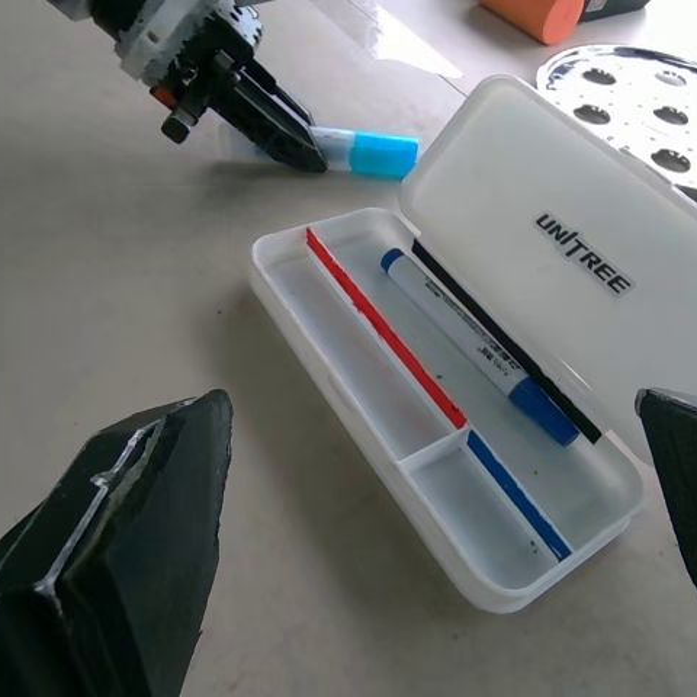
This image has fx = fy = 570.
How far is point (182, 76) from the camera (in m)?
0.30
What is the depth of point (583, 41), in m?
0.51
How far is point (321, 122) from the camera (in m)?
0.37
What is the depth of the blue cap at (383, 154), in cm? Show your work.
Real size ≈ 2.3 cm
Opposite edges: (381, 175), (385, 135)
Apparent size = √((385 - 381)² + (175 - 135)²) = 40 px
Distance = focal length × real size / apparent size = 570 × 2.3 / 40 = 32.8 cm
